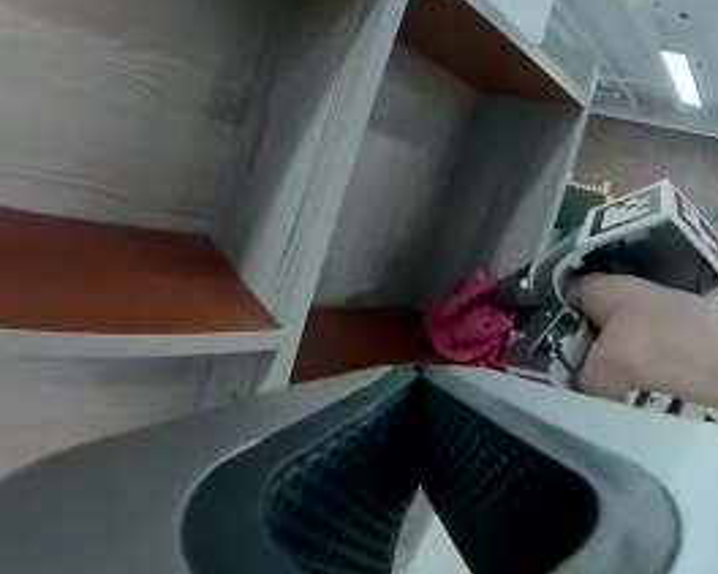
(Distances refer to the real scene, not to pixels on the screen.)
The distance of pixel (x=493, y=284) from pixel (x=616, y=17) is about 376cm.
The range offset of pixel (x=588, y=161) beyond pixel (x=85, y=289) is 473cm.
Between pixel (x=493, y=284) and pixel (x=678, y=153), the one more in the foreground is pixel (x=493, y=284).
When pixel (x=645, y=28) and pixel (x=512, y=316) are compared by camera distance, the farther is pixel (x=645, y=28).
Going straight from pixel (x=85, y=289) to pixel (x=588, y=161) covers 601cm.
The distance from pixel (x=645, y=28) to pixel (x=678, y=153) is 224cm.
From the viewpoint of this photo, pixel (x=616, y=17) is 255cm away.
